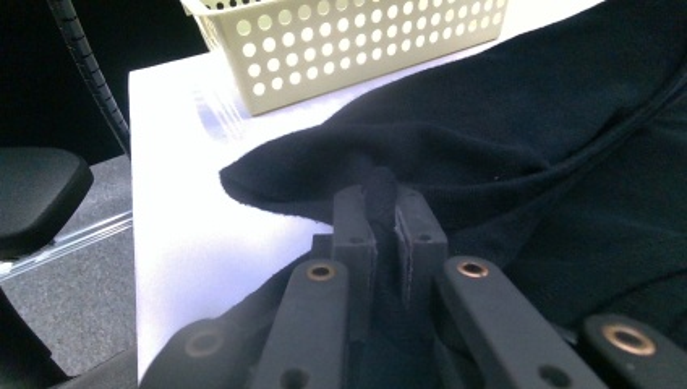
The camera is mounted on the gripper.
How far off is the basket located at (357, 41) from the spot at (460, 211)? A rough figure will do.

It comes to 19 centimeters.

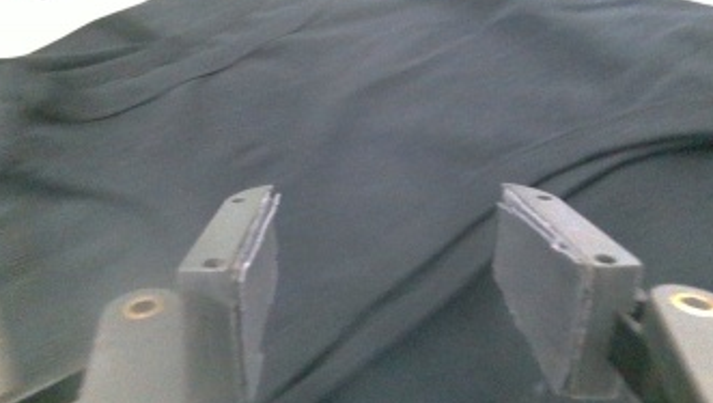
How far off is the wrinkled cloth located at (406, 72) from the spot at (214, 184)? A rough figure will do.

It comes to 11 centimeters.

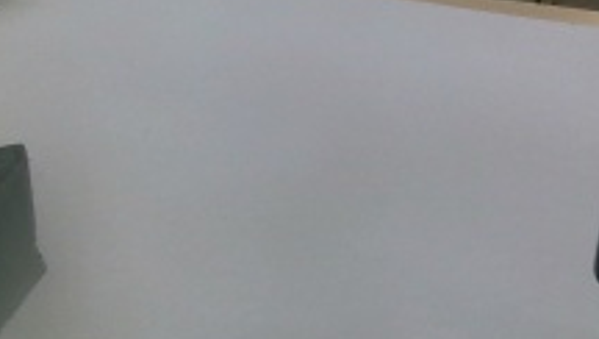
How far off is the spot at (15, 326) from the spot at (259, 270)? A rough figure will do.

It comes to 8 centimeters.

